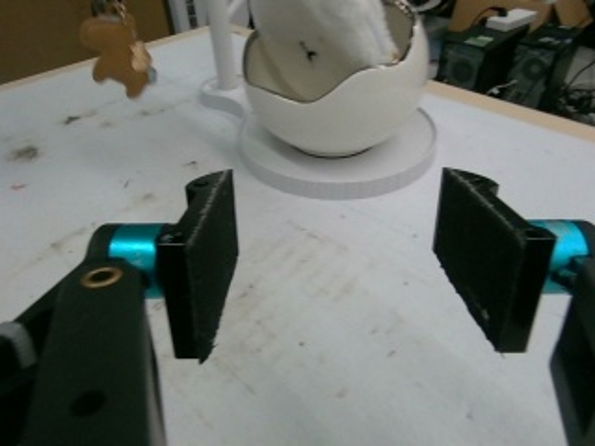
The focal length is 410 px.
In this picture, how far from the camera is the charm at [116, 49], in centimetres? 26.6 centimetres
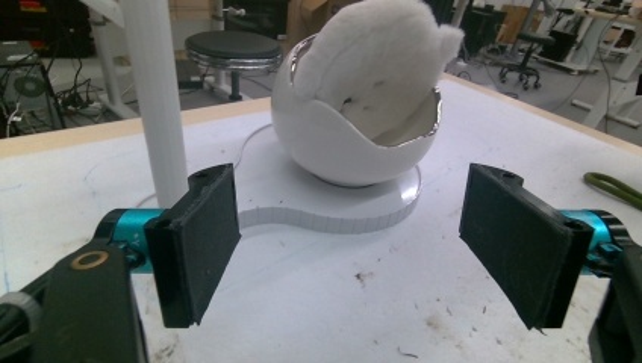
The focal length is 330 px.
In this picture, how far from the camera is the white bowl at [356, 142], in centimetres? 21.8 centimetres
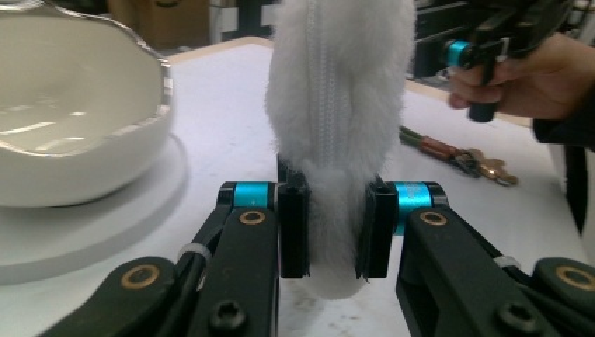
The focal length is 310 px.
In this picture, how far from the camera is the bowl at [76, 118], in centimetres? 22.7 centimetres
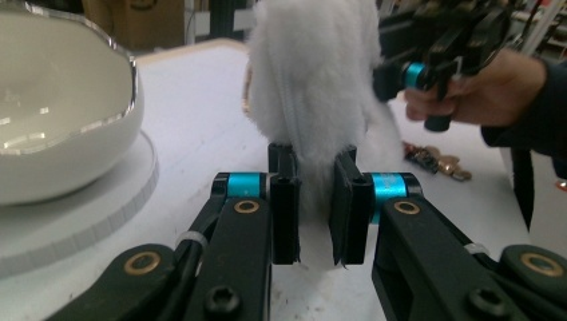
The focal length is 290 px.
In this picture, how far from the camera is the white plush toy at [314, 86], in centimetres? 9.7 centimetres
